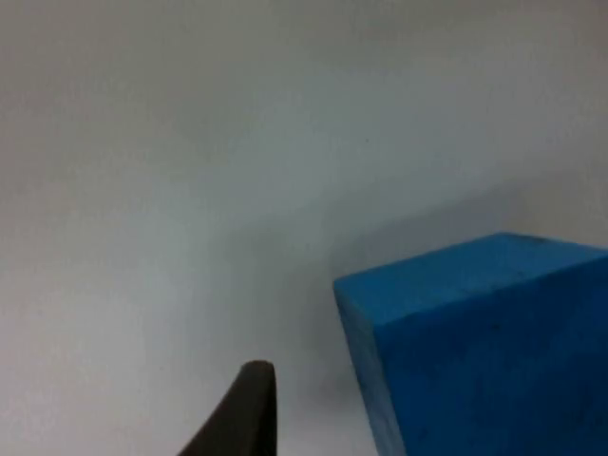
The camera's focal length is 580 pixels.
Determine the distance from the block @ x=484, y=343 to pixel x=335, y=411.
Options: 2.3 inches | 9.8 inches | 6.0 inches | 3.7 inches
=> 2.3 inches
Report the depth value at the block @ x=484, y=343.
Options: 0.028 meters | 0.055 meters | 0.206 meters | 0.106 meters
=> 0.106 meters
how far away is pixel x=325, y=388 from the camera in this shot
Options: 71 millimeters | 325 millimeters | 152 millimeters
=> 152 millimeters
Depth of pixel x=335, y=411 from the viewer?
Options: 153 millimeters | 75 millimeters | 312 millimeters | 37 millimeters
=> 153 millimeters
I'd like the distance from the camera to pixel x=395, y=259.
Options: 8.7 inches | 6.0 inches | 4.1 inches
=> 6.0 inches
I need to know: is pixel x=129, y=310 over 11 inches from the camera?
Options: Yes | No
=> No
